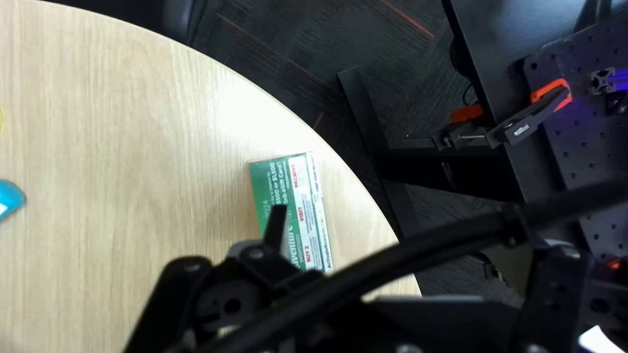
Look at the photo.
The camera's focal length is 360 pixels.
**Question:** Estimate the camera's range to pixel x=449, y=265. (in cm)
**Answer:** 126.9 centimetres.

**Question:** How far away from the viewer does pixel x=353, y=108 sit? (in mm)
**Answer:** 1084 millimetres.

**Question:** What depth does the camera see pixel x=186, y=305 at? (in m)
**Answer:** 0.090 metres.

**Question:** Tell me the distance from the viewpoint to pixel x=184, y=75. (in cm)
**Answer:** 35.4 centimetres.

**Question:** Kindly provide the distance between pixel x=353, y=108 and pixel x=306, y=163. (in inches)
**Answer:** 33.1 inches.

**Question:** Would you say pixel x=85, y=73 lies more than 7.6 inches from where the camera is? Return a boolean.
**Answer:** True

